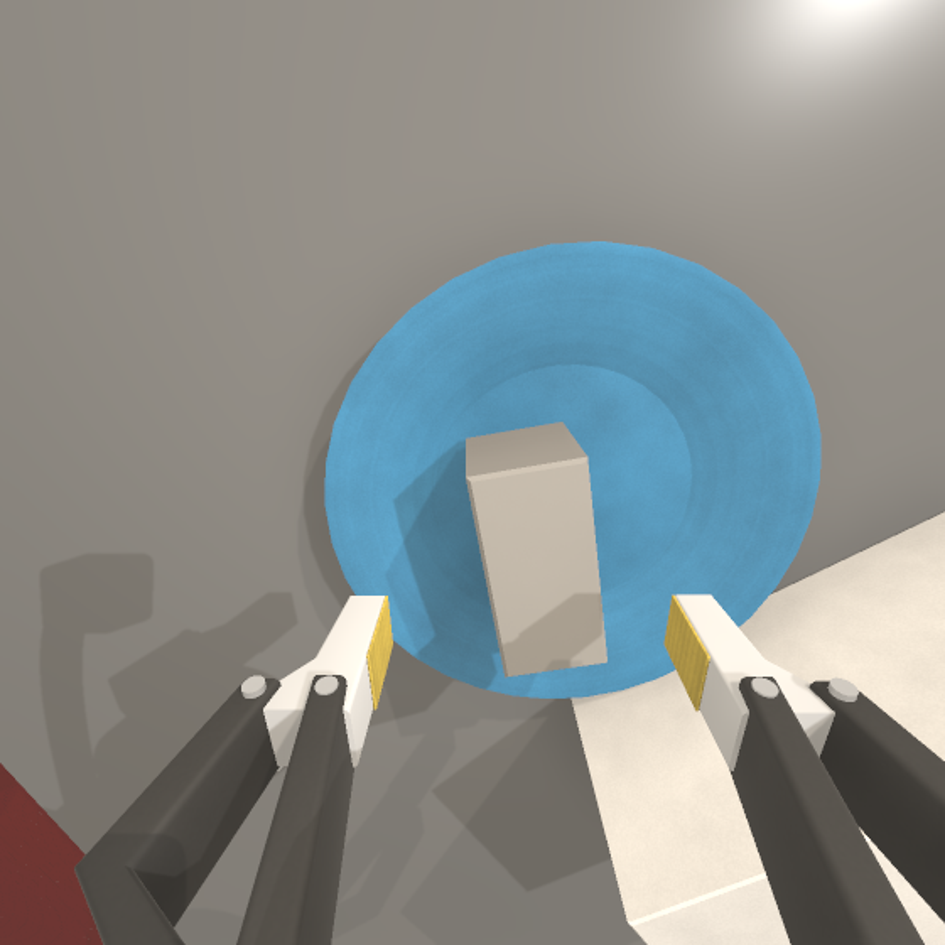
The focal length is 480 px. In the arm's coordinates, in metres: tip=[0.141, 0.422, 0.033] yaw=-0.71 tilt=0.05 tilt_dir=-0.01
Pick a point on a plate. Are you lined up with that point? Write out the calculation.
Plate: pixel (648, 426)
Going straight down, the gripper lands at: (519, 571)
Gap right in the picture ≈ 0.054 m
Gap up in the picture ≈ 0.034 m
Picture right, in the arm's axes = (cos(yaw), sin(yaw)) = (cos(-0.71), sin(-0.71)) = (0.758, -0.652)
Picture up, in the arm's axes = (-sin(yaw), cos(yaw)) = (0.652, 0.758)
Move = gap right × picture right + gap up × picture up = 0.054 × (0.758, -0.652) + 0.034 × (0.652, 0.758) = (0.063, -0.009) m
Target = tip + move = (0.141, 0.422) + (0.063, -0.009) = (0.204, 0.413) m
Distance to move = √(0.063² + (-0.009)²) = 0.064 m
Lined up (within 0.02 m)? 0.064 ≥ 0.02, so no
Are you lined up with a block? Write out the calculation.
Block: pixel (537, 547)
Going straight down, the gripper lands at: (519, 571)
Gap right in the picture ≈ 0.006 m
Gap up in the picture ≈ 0.009 m
Picture right, in the arm's axes = (cos(yaw), sin(yaw)) = (cos(-0.71), sin(-0.71)) = (0.758, -0.652)
Picture up, in the arm's axes = (-sin(yaw), cos(yaw)) = (0.652, 0.758)
Move = gap right × picture right + gap up × picture up = 0.006 × (0.758, -0.652) + 0.009 × (0.652, 0.758) = (0.010, 0.003) m
Target = tip + move = (0.141, 0.422) + (0.010, 0.003) = (0.151, 0.425) m
Distance to move = √(0.010² + 0.003²) = 0.010 m
Lined up (within 0.02 m)? 0.010 < 0.02, so yes
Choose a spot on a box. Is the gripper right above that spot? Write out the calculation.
Box: pixel (687, 783)
Going straight down, the gripper lands at: (519, 571)
Gap right in the picture ≈ 0.060 m
Gap up in the picture ≈ -0.082 m
Picture right, in the arm's axes = (cos(yaw), sin(yaw)) = (cos(-0.71), sin(-0.71)) = (0.758, -0.652)
Picture up, in the arm's axes = (-sin(yaw), cos(yaw)) = (0.652, 0.758)
Move = gap right × picture right + gap up × picture up = 0.060 × (0.758, -0.652) + (-0.082) × (0.652, 0.758) = (-0.008, -0.101) m
Target = tip + move = (0.141, 0.422) + (-0.008, -0.101) = (0.133, 0.321) m
Distance to move = √((-0.008)² + (-0.101)²) = 0.101 m
Lined up (within 0.02 m)? 0.101 ≥ 0.02, so no
